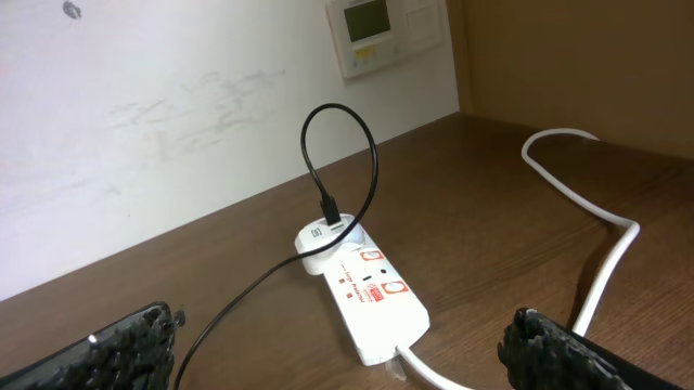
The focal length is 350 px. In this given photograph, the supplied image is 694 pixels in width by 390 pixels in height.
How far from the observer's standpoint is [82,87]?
0.479 m

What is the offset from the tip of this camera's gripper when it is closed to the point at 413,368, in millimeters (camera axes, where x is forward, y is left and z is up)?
(174, -54, -99)

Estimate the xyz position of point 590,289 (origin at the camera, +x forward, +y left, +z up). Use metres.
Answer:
(0.282, -0.200, -0.077)

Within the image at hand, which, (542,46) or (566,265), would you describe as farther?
(542,46)

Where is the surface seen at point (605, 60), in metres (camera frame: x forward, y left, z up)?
(0.471, -0.354, 0.182)

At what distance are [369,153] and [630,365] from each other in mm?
618

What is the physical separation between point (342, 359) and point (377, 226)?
19.2cm

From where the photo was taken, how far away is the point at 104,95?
19.42 inches

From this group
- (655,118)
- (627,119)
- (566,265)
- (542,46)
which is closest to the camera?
(566,265)

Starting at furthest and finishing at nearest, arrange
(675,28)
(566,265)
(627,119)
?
(627,119) → (675,28) → (566,265)

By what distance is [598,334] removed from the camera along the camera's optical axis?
257 mm

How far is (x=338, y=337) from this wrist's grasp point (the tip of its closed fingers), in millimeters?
238

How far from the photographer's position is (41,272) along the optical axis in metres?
0.535

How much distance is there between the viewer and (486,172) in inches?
19.93

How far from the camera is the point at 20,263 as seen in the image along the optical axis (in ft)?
1.707

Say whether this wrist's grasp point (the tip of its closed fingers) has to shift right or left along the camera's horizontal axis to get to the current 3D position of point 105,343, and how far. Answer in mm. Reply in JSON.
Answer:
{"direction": "left", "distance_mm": 47}

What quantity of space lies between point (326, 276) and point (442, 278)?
114 mm

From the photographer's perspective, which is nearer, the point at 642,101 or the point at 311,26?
the point at 642,101

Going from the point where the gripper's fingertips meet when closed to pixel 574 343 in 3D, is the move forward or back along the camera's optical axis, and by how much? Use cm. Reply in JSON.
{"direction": "back", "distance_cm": 2.4}

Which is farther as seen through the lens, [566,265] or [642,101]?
[642,101]

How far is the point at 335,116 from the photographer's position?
644 millimetres

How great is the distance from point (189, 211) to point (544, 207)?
1.737ft

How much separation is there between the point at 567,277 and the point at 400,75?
47.9 centimetres

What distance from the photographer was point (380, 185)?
1.797ft

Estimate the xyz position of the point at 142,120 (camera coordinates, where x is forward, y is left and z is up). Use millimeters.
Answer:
(522, 301, 110)

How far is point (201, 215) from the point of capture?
1.984 feet

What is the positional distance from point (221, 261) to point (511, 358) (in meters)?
0.434
